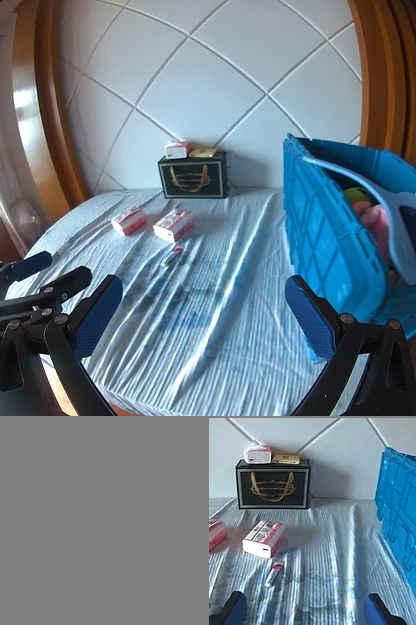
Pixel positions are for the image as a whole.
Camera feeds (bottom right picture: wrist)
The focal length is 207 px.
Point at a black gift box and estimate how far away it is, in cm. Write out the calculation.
Position in the image: (274, 484)
Opposite edges: (236, 484), (309, 484)
Size in pixels = 309 − 236 = 73 px
Physical size ≈ 27.7 cm
Depth = focal length × physical size / size in pixels = 207 × 27.7 / 73 = 78.5 cm
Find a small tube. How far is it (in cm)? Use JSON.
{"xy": [274, 573], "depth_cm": 53.1}
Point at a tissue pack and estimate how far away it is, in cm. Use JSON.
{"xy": [257, 452], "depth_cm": 67.3}
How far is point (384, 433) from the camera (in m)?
0.763
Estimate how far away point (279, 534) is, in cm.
61.0
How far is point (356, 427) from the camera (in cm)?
74.9
